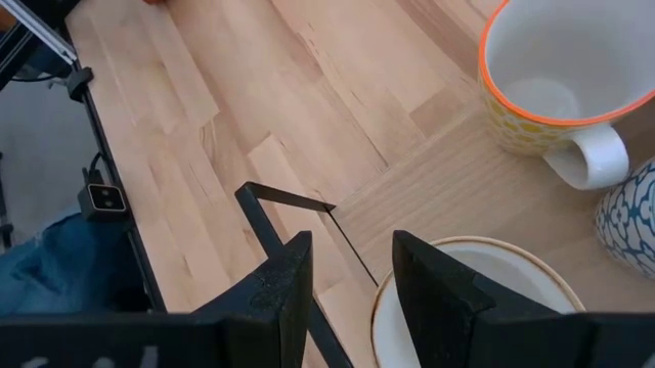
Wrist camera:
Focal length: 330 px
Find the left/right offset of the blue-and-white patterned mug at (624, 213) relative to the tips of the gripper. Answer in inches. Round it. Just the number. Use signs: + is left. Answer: -6
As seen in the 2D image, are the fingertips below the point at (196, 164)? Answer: yes
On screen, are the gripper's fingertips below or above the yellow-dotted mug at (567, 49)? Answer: below
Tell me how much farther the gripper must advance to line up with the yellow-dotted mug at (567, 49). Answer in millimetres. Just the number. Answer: 138
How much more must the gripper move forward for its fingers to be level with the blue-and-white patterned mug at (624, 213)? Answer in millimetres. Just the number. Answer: 57
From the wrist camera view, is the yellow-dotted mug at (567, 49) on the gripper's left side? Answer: no
